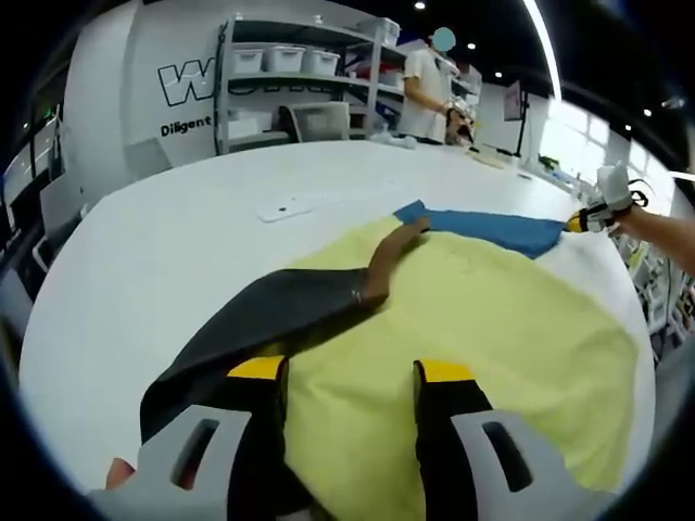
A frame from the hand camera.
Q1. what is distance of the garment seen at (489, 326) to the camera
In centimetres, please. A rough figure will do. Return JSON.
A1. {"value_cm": 15}

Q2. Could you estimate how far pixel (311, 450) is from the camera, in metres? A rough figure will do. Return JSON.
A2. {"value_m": 0.08}

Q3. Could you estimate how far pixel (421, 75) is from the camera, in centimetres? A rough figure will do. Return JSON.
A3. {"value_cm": 100}

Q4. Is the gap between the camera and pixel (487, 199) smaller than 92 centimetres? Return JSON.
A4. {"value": true}

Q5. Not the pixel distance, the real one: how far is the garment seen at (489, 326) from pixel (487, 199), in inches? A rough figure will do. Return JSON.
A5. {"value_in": 15}

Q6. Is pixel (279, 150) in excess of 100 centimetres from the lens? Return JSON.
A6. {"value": false}

